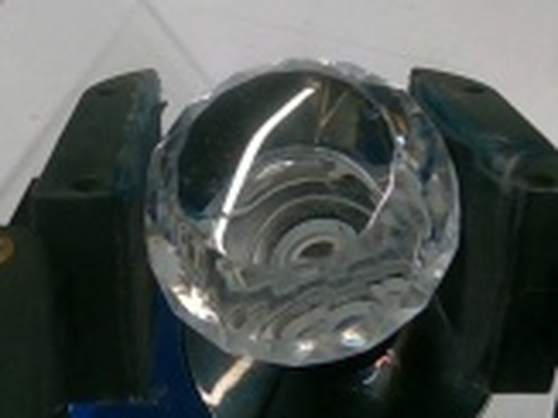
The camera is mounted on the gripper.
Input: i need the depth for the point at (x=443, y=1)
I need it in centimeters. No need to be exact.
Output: 27 cm from the camera.
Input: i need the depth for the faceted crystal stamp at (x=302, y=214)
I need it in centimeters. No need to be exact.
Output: 9 cm from the camera.
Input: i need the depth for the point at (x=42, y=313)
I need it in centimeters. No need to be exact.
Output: 7 cm from the camera.
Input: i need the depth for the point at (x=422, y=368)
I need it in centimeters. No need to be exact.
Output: 10 cm from the camera.
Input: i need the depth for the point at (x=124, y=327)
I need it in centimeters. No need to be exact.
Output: 8 cm from the camera.
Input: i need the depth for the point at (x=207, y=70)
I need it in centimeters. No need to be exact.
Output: 27 cm from the camera.
